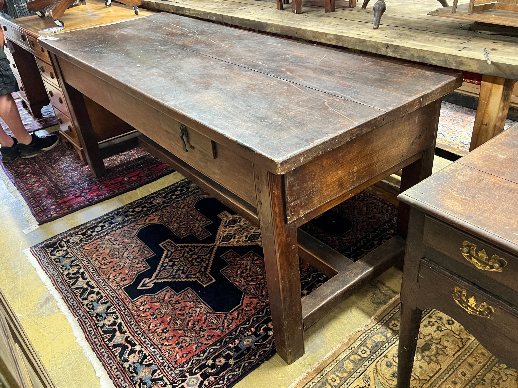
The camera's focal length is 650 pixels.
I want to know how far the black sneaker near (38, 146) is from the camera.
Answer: ~152.0 inches
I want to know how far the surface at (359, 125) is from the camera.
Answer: ~70.9 inches
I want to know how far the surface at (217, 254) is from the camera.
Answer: ~106.5 inches
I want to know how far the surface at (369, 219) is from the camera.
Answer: ~112.2 inches
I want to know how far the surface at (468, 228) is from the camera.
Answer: ~62.2 inches
